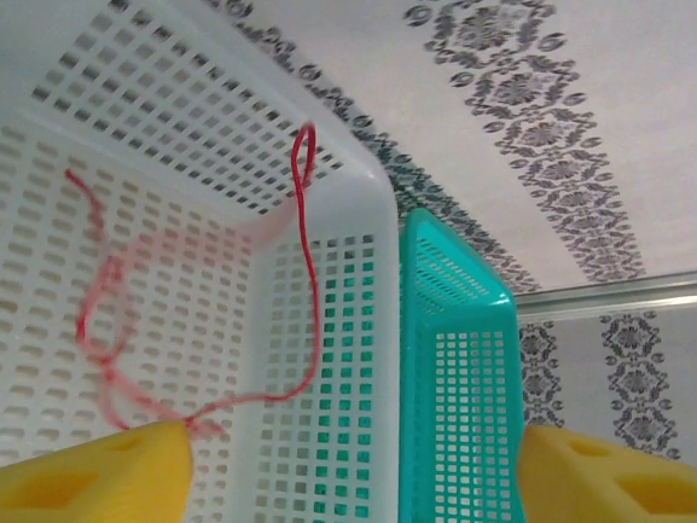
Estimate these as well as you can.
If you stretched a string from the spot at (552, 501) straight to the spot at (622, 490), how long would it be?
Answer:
Measured in 3D, the distance from the spot at (552, 501) to the spot at (622, 490) is 16 mm.
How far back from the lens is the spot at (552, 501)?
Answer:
In this image, the depth of the spot at (552, 501) is roughly 79 mm.
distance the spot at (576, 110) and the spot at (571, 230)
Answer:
From the spot at (576, 110) to the spot at (571, 230) it is 210 mm.
